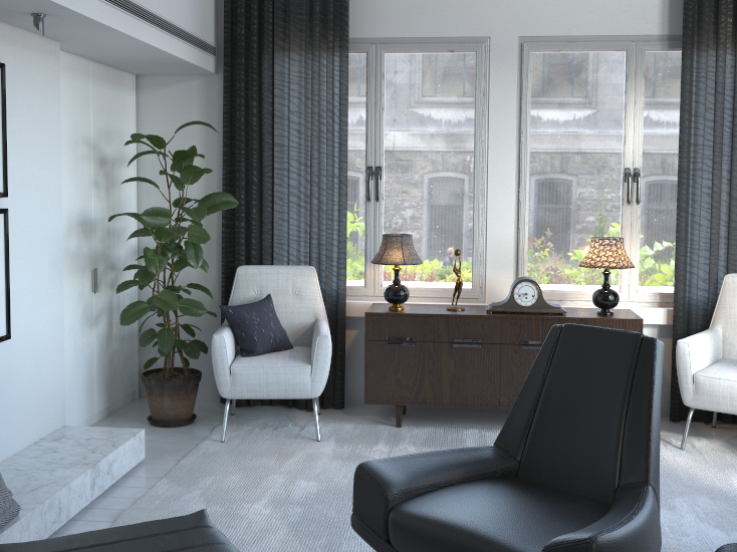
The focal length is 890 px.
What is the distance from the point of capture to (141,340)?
15.3 ft

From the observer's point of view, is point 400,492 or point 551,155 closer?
point 400,492

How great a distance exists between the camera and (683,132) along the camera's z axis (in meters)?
4.66

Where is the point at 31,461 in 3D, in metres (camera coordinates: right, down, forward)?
(-1.34, 0.74, 3.57)

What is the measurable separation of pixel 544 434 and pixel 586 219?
7.76ft

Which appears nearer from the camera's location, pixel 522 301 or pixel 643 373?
pixel 643 373

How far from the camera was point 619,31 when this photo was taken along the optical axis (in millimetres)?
4782

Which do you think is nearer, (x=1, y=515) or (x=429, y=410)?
(x=1, y=515)

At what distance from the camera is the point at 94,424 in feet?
15.4

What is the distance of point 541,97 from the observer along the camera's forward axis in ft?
16.0

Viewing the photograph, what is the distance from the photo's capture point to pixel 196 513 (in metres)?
2.42

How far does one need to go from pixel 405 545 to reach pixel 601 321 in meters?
2.32

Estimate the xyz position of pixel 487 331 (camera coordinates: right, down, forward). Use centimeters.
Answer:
(61, 28, 453)

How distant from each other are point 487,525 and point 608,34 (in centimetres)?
328

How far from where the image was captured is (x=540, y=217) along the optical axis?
4.95 metres

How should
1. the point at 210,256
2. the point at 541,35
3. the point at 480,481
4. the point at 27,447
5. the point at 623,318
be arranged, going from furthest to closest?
the point at 210,256 → the point at 541,35 → the point at 623,318 → the point at 27,447 → the point at 480,481

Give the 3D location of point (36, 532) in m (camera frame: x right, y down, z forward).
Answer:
(-1.13, 0.87, 3.07)

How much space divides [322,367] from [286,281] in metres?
0.66

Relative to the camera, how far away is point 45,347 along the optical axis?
3909 mm

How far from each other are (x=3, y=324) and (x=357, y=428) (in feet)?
6.18

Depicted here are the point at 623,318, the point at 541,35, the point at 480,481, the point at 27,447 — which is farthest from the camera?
the point at 541,35

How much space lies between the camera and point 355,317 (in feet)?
16.7

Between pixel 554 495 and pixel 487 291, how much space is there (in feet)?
7.98
